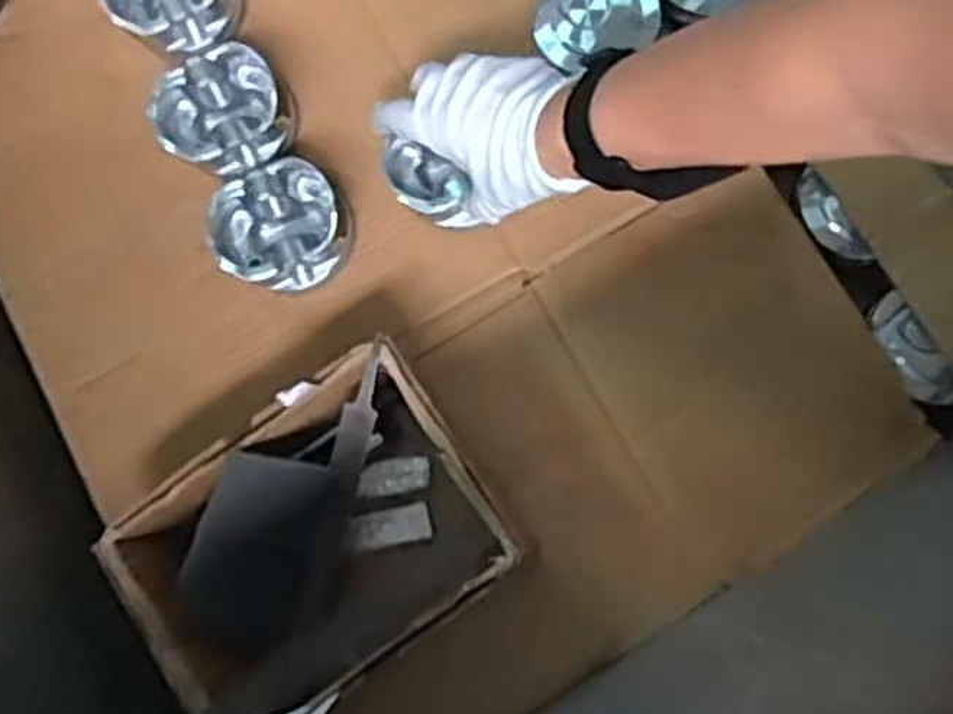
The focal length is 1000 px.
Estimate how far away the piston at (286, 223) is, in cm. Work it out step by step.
Endpoints: (206, 225), (347, 225)
Physical span ≈ 9.4 cm
Span in the image = 347 - 206 = 141 px
Distance = focal length · physical span / span in the image = 1000 · 9.4 / 141 = 66.7 cm
